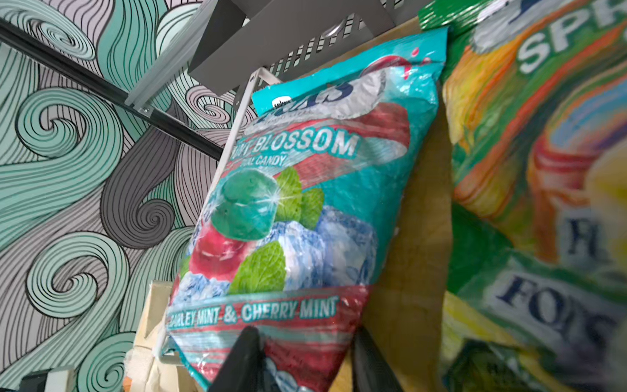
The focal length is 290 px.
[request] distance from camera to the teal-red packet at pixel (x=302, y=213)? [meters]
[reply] The range from the camera to the teal-red packet at pixel (x=302, y=213) is 0.101 meters.
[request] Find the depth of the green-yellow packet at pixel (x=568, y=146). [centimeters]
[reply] From the lens, the green-yellow packet at pixel (x=568, y=146) is about 5.7 centimeters away.
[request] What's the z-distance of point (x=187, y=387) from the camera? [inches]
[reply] Point (x=187, y=387) lies at roughly 11.4 inches from the camera.
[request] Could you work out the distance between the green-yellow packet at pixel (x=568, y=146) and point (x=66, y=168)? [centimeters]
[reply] The real-world distance between the green-yellow packet at pixel (x=568, y=146) and point (x=66, y=168) is approximately 79.0 centimeters.
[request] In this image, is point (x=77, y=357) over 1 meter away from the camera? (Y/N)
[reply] N
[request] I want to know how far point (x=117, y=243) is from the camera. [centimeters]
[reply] Point (x=117, y=243) has a depth from the camera of 65.6 centimeters.
